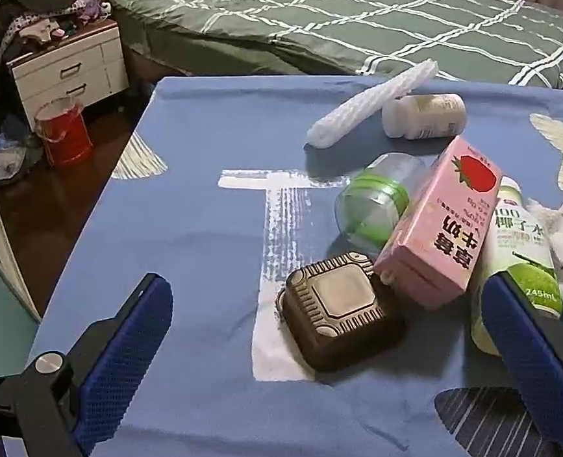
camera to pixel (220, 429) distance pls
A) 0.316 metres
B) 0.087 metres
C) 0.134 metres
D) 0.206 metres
D) 0.206 metres
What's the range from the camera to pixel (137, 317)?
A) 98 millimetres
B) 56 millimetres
A) 98 millimetres
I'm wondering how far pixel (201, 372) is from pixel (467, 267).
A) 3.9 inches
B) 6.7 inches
B) 6.7 inches
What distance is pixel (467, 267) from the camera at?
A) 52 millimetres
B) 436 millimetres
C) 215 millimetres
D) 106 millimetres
C) 215 millimetres
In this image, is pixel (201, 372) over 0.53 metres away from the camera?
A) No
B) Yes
A) No
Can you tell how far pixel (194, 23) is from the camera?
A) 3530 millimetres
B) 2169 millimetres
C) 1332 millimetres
C) 1332 millimetres
